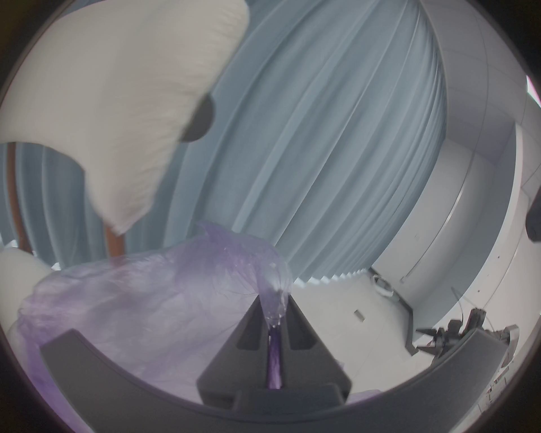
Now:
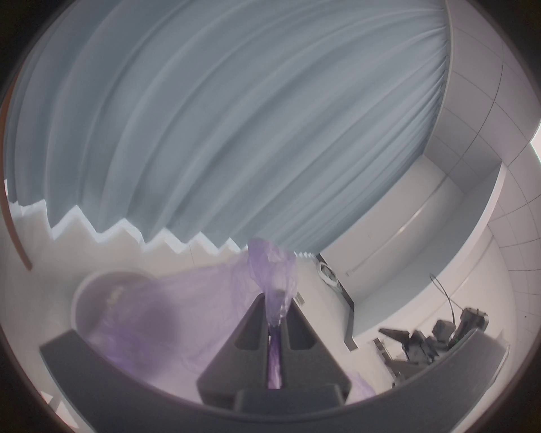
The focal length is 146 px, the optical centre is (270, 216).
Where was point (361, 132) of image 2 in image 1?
[387, 163]
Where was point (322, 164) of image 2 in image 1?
[360, 202]
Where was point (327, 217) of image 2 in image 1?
[373, 236]
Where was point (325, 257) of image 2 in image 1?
[377, 269]
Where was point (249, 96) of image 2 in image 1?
[307, 190]
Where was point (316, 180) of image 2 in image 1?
[358, 215]
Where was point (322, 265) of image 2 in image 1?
[376, 277]
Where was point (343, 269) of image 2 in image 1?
[397, 278]
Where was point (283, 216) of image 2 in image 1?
[336, 249]
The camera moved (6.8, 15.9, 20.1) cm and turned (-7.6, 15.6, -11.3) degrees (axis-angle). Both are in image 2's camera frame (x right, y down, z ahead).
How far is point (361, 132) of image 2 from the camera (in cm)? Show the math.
Same point in image 1: (387, 163)
Lens distortion: too large to triangulate
Depth ~ 66.2 cm
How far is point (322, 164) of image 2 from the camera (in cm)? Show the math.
Same point in image 1: (360, 202)
Lens distortion: too large to triangulate
Depth ~ 72.6 cm
